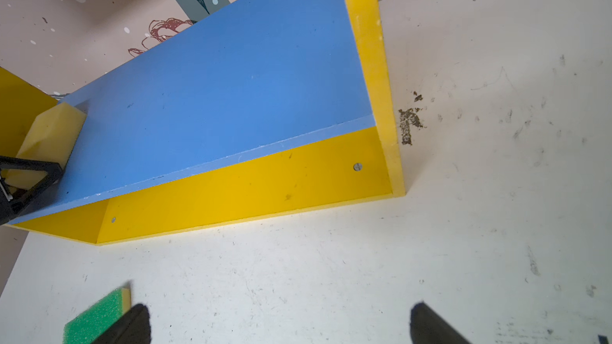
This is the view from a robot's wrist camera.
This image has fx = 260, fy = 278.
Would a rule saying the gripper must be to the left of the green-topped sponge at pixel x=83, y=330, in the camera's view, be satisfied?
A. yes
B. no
B
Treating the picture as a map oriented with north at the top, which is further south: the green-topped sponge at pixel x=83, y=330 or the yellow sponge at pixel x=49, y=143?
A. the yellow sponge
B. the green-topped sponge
B
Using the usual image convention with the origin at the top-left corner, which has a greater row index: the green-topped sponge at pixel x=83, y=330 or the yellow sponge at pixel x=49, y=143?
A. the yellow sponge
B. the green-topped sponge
B
